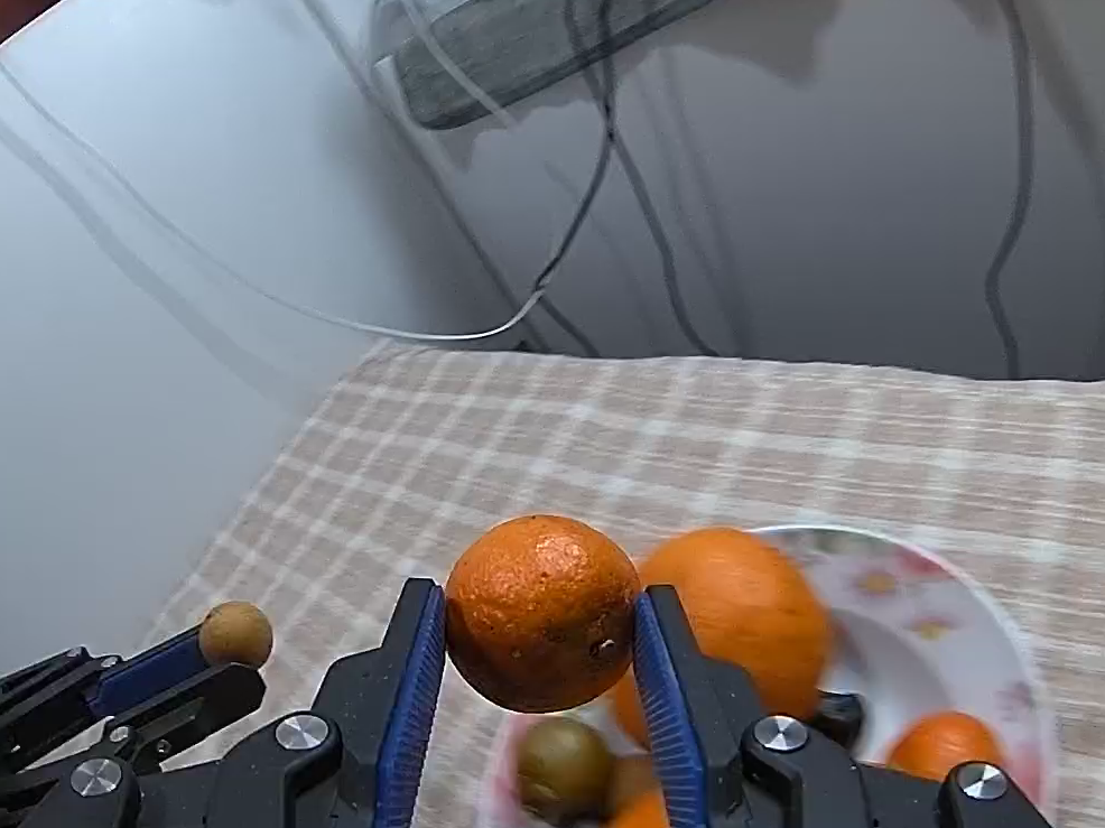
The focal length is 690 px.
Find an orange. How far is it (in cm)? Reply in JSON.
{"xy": [541, 597], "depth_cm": 11.7}
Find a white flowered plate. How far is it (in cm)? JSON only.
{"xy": [921, 638], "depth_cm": 18.4}
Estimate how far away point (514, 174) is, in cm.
55.4
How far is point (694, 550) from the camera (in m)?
0.189
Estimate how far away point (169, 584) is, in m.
0.479
